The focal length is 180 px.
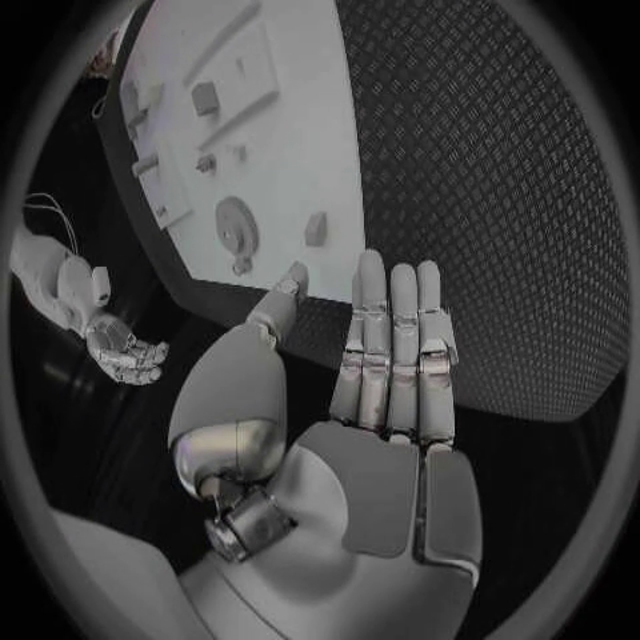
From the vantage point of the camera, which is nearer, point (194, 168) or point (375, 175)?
point (375, 175)

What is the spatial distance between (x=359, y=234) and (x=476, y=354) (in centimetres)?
16.5

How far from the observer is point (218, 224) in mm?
183

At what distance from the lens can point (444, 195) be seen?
9.7 cm

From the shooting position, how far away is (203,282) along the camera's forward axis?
34.1 centimetres

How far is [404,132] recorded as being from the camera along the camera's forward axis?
0.283 ft

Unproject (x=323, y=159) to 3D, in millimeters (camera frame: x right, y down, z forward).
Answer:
(0, -98, 117)

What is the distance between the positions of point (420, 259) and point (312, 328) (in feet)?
0.55

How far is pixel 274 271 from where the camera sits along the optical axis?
0.21m

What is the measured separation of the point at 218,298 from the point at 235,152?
0.936ft

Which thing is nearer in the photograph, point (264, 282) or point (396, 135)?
point (396, 135)

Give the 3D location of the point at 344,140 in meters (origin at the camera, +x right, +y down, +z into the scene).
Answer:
(0.015, -0.102, 0.104)

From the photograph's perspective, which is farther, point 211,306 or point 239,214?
point 211,306

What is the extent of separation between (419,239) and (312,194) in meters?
0.09

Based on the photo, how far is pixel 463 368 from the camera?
17.7cm

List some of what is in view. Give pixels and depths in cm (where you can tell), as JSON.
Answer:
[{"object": "disc", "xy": [238, 224], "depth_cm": 17.3}, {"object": "board", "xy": [299, 94]}]

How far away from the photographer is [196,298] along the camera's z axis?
42.6 cm

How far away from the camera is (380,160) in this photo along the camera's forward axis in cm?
10.3
